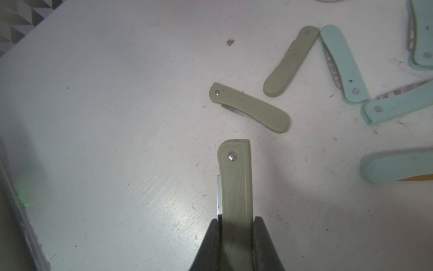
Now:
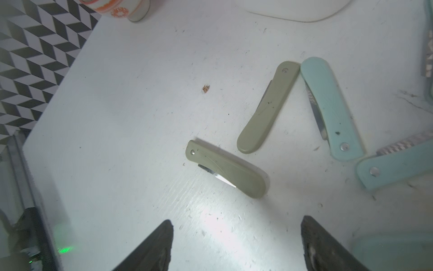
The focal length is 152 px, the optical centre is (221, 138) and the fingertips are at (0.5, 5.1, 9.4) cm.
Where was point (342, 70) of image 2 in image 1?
[352, 38]
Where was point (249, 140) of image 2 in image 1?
[276, 82]
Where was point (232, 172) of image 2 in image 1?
[257, 112]
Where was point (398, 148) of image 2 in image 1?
[393, 94]
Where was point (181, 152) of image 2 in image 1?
[201, 95]
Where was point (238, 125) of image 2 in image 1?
[262, 75]
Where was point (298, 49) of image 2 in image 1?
[316, 20]
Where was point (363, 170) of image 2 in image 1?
[370, 108]
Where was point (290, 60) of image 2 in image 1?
[311, 25]
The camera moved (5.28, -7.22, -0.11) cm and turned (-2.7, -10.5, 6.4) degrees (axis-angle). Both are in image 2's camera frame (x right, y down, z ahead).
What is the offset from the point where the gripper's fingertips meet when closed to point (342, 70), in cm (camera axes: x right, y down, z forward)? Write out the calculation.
Same point in image 1: (352, 38)
Lens distortion: small
Without the rotation = (352, 38) rotated by (2.7, 10.5, -6.4) degrees = (401, -14)
Parallax in y = -14 - 70 = -84 px
Pixels from centre = -14 - 138 = -152 px
Depth = (focal length * move down - pixels from centre * move ahead) / parallax = (152 * (-7.22) - (-152) * (-0.11)) / (-84) = (-1097.44 - 16.72) / (-84) = -1114.16 / (-84) = 13.3 cm
Right of the camera ≈ 10.6 cm
Down from the camera ≈ -5.6 cm
From the fingertips = (right, down, depth) - fingertips = (10.6, -5.6, 13.3) - (0.5, 5.1, 9.4) = (10.1, -10.7, 3.9) cm
Is that point where the fingertips would close? no
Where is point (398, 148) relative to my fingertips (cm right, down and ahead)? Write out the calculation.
Same point in image 1: (393, 94)
Lens distortion: small
Without the rotation = (393, 94) rotated by (2.7, 10.5, -6.4) degrees = (470, 45)
Parallax in y = 45 - 148 = -103 px
Pixels from centre = 45 - 138 = -93 px
Depth = (focal length * move down - pixels from centre * move ahead) / parallax = (152 * (-7.22) - (-93) * (-0.11)) / (-103) = (-1097.44 - 10.23) / (-103) = -1107.67 / (-103) = 10.8 cm
Right of the camera ≈ 12.7 cm
Down from the camera ≈ 0.6 cm
From the fingertips = (right, down, depth) - fingertips = (12.7, 0.6, 10.8) - (0.5, 5.1, 9.4) = (12.2, -4.5, 1.4) cm
Is that point where the fingertips would close? no
